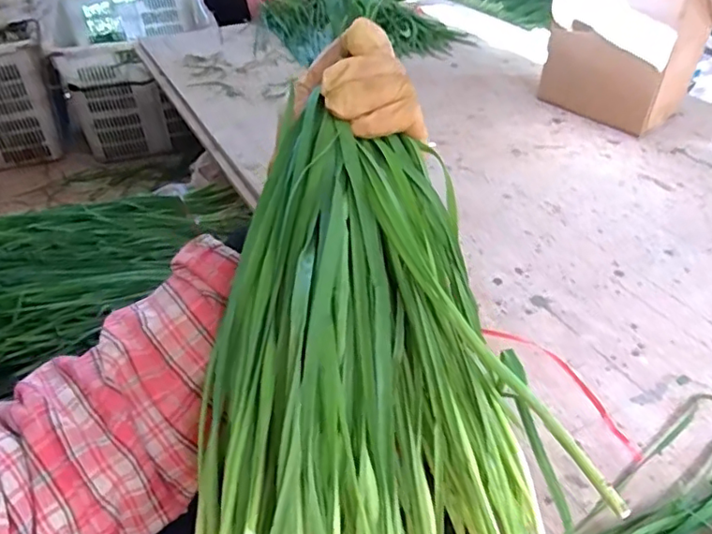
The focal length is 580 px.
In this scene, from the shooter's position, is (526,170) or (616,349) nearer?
(616,349)

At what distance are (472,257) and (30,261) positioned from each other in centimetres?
69.0

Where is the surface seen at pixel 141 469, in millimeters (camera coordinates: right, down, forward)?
(-108, 103, 287)

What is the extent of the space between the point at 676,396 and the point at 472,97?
0.761 meters

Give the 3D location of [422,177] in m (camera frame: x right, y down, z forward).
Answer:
(0.035, -0.048, 0.318)

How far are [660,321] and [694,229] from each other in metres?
0.222

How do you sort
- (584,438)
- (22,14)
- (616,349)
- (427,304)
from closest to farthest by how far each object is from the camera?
1. (427,304)
2. (584,438)
3. (616,349)
4. (22,14)

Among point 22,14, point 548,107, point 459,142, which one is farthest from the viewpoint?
point 22,14

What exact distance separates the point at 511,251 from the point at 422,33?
84.8cm

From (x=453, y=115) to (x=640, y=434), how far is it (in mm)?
717

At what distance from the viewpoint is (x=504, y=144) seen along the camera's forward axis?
1019 millimetres

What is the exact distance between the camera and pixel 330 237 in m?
0.271

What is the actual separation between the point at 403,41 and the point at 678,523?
1.208 metres

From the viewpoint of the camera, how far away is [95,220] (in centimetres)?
101.5

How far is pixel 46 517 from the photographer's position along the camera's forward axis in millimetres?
260

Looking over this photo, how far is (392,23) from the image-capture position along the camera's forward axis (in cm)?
143.3

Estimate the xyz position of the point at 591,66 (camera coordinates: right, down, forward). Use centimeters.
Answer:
(41.9, -35.8, 106.9)

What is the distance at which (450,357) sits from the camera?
29.9 centimetres

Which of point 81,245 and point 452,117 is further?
point 452,117

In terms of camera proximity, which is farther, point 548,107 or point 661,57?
point 548,107

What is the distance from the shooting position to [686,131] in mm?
1054

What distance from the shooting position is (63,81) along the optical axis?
5.175 feet

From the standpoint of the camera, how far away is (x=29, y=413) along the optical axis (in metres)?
0.280
